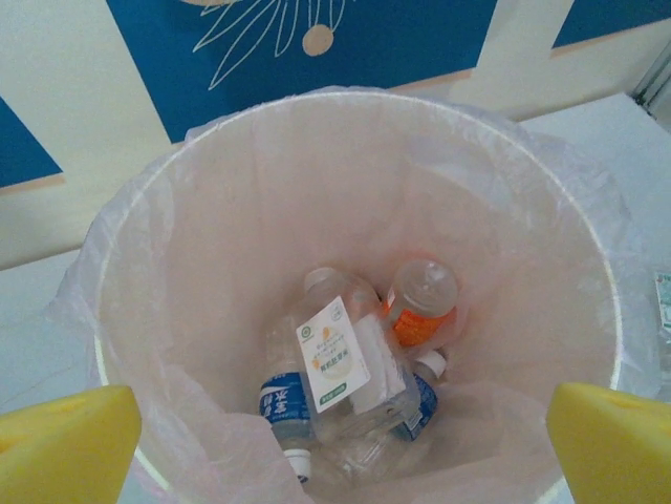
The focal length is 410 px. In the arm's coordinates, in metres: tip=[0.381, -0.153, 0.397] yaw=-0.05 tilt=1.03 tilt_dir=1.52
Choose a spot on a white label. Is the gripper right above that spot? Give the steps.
White label: at (336, 362)
Spot straight below the gripper: (340, 491)
Error right in the picture ≈ -0.004 m
Error up in the picture ≈ 0.094 m
Picture right, in the arm's axes = (cos(yaw), sin(yaw)) = (cos(-0.05), sin(-0.05)) = (0.999, -0.050)
Picture up, in the arm's axes = (-sin(yaw), cos(yaw)) = (0.050, 0.999)
Move = error right × picture right + error up × picture up = -0.004 × (0.999, -0.050) + 0.094 × (0.050, 0.999) = (0.001, 0.094) m
Target = tip + move = (0.381, -0.153) + (0.001, 0.094) = (0.382, -0.059) m
Distance to move = √(0.001² + 0.094²) = 0.094 m
Lined up (within 0.02 m)? 0.094 ≥ 0.02, so no
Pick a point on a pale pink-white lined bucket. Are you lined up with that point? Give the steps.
Pale pink-white lined bucket: at (158, 252)
Spot straight below the gripper: (340, 491)
Error right in the picture ≈ -0.102 m
Error up in the picture ≈ 0.105 m
Picture right, in the arm's axes = (cos(yaw), sin(yaw)) = (cos(-0.05), sin(-0.05)) = (0.999, -0.050)
Picture up, in the arm's axes = (-sin(yaw), cos(yaw)) = (0.050, 0.999)
Move = error right × picture right + error up × picture up = -0.102 × (0.999, -0.050) + 0.105 × (0.050, 0.999) = (-0.097, 0.110) m
Target = tip + move = (0.381, -0.153) + (-0.097, 0.110) = (0.284, -0.043) m
Distance to move = √((-0.097)² + 0.110²) = 0.147 m
Lined up (within 0.02 m)? 0.147 ≥ 0.02, so no
